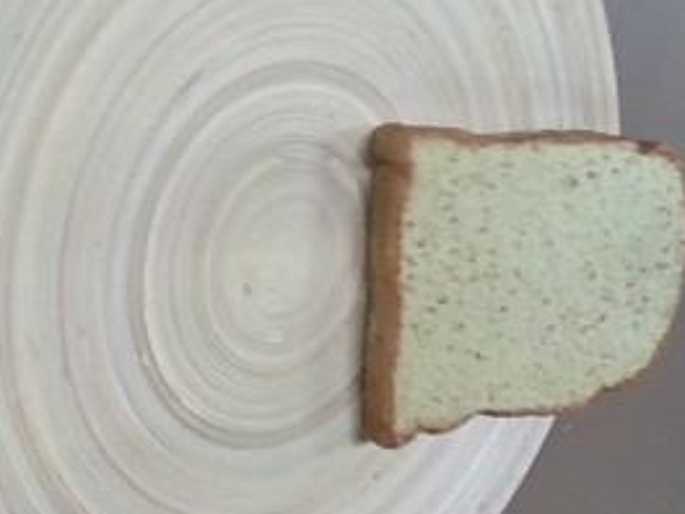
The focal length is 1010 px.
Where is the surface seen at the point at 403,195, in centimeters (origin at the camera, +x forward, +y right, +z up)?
(34.9, 2.0, 2.0)

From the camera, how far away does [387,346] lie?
0.362 meters

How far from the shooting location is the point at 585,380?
40.7 centimetres

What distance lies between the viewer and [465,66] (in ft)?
1.223

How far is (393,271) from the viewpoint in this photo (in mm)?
356

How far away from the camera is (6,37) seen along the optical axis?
0.752 feet

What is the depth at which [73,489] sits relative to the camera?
0.280 m

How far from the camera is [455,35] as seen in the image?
36.5 cm

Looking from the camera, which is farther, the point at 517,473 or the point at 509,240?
the point at 517,473

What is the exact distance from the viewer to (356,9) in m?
0.333

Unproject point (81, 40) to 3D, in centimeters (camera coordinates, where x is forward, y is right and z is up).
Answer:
(25.4, -6.5, 5.4)

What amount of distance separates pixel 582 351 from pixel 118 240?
0.202 metres

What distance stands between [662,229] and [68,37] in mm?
256

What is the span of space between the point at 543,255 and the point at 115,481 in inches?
7.13

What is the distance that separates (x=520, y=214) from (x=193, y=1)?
0.491ft

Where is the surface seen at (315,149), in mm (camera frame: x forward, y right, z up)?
(340, -10, 35)

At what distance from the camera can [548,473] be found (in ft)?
1.700

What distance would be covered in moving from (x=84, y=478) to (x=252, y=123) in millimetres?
120

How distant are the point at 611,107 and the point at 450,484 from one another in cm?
16.0
